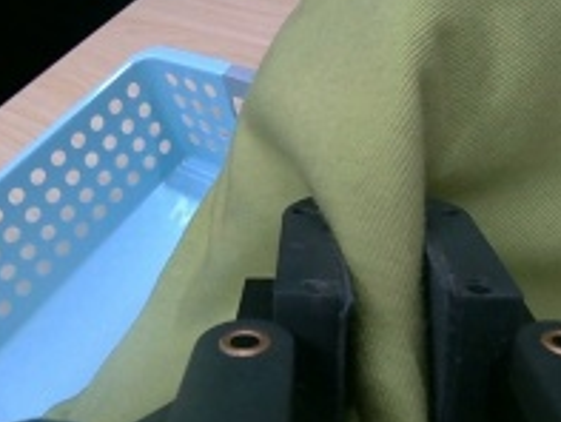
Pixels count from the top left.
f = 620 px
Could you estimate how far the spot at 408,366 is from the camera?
Close to 8.3cm.
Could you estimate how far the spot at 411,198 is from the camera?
Close to 8.9cm.
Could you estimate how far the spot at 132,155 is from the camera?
Close to 38.5cm.
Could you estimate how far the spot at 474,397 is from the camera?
Close to 7.7cm.
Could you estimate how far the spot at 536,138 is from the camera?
Close to 11.0cm.
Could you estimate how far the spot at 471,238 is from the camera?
Close to 8.8cm.
